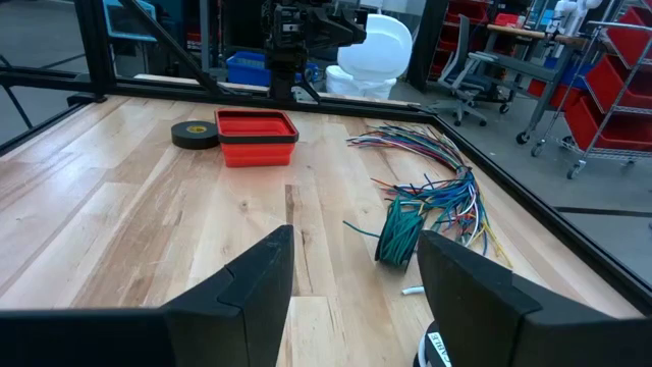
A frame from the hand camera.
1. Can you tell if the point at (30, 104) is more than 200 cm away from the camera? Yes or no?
No
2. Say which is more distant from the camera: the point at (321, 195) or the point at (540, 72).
The point at (540, 72)
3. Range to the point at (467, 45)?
351.0 cm
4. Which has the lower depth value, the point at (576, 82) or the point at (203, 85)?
The point at (203, 85)
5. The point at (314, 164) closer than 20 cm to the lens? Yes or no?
No
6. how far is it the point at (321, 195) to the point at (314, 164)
9.1 cm
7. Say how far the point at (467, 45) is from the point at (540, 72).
77.8 cm
